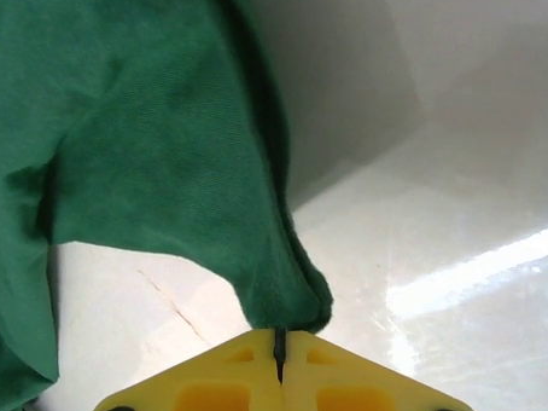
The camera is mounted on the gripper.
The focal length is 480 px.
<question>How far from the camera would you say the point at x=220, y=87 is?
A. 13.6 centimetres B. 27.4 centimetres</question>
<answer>A</answer>
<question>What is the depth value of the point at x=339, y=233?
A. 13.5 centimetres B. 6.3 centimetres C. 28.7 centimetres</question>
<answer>A</answer>
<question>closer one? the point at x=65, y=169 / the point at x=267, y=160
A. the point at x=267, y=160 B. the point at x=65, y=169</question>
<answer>A</answer>
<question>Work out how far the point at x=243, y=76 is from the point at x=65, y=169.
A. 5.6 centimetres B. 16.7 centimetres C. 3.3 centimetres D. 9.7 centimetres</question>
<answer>D</answer>
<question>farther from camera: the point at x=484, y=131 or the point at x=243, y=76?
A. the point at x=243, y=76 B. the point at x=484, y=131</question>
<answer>A</answer>
